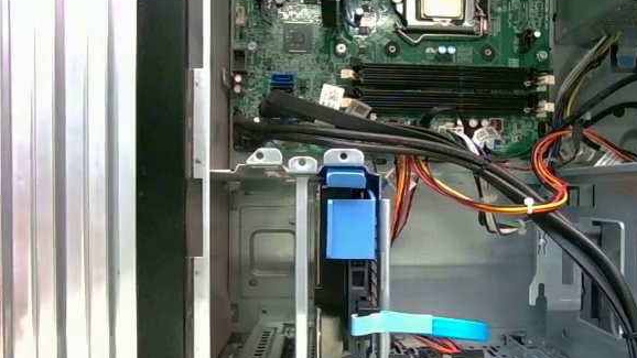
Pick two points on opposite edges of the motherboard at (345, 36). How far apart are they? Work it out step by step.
True size ≈ 24.6 cm
Endpoints: (231, 34), (549, 42)
Apparent size = √((549 − 231)² + (42 − 34)²) = 318 px
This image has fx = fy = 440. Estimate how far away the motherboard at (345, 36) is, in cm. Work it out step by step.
Distance = focal length × true size ÷ apparent size = 440 × 24.6 ÷ 318 = 34.0 cm
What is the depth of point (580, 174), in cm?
29.4
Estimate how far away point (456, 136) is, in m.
0.305
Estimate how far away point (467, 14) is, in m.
0.332
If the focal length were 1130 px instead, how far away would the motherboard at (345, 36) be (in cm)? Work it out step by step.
Distance = focal length × true size ÷ apparent size = 1130 × 24.6 ÷ 318 = 87.4 cm
